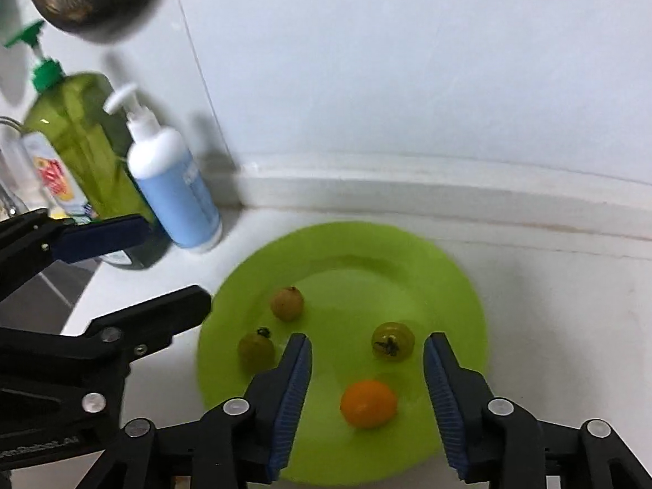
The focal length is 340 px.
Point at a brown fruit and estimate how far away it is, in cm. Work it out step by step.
Pixel: (286, 304)
Edges: (273, 314), (302, 295)
Apparent size = √((302 - 273)² + (314 - 295)²) = 35 px
Physical size ≈ 2.7 cm
Depth = focal length · physical size / apparent size = 340 · 2.7 / 35 = 26.2 cm
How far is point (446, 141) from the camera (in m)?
0.286
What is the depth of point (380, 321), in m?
0.261
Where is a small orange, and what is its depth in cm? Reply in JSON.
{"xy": [367, 402], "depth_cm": 19.3}
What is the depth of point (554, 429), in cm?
6.5
